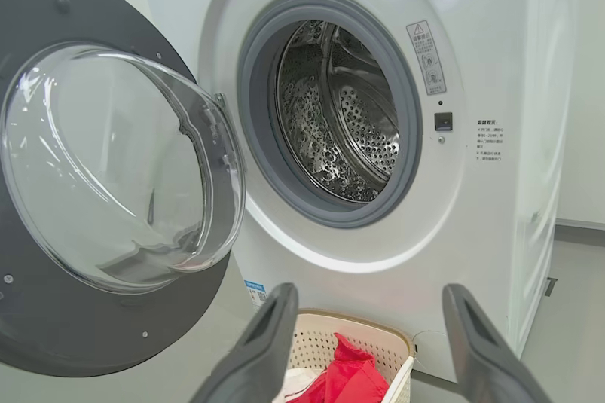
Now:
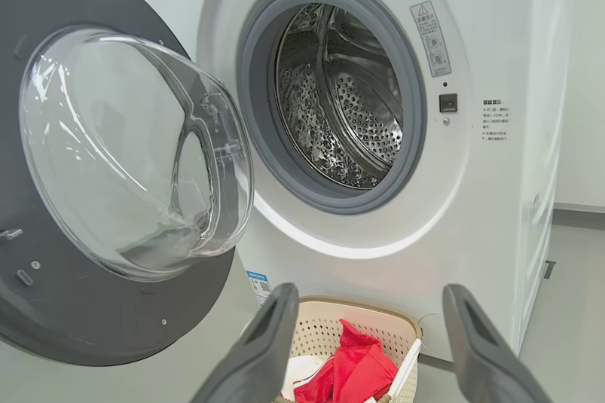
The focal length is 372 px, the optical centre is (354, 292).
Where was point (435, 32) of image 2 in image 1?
[431, 51]
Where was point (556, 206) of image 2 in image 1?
[559, 222]
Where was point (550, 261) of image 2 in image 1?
[551, 278]
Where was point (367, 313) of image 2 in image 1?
[361, 328]
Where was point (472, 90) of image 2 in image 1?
[467, 110]
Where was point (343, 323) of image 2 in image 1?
[338, 337]
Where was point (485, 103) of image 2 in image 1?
[479, 123]
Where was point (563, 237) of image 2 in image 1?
[566, 254]
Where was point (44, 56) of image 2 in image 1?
[31, 70]
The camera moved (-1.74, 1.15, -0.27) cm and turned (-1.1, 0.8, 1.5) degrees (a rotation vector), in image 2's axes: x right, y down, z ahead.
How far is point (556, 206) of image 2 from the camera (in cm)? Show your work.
In image 1: (559, 222)
Lens distortion: small
Corrected for the turn = (559, 222) rotated by (1.1, -0.8, -1.5) degrees = (551, 210)
Parallax in x = 551 - 556 = -5 px, too small to triangulate
Depth by eye: about 99.0 cm
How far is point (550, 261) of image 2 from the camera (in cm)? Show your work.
In image 1: (551, 278)
Lens distortion: small
Corrected for the turn = (551, 278) rotated by (1.1, -0.8, -1.5) degrees = (544, 266)
Parallax in x = 544 - 550 = -6 px, too small to triangulate
Depth by eye: about 91.0 cm
